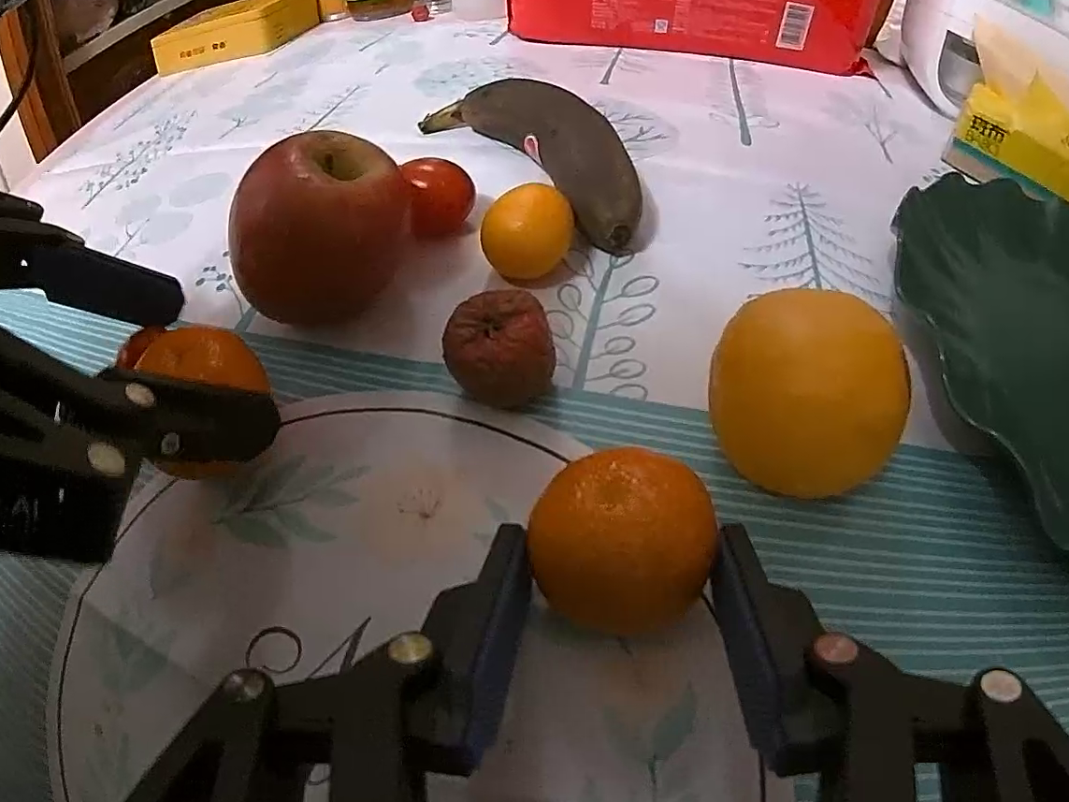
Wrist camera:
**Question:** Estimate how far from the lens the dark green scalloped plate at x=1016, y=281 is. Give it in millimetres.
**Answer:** 217 millimetres

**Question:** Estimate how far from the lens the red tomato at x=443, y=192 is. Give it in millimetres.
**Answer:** 193 millimetres

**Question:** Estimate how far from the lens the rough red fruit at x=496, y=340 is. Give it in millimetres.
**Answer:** 143 millimetres

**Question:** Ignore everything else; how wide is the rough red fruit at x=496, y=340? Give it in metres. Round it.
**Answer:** 0.03 metres

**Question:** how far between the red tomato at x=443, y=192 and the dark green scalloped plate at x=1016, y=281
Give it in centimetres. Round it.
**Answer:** 25 centimetres

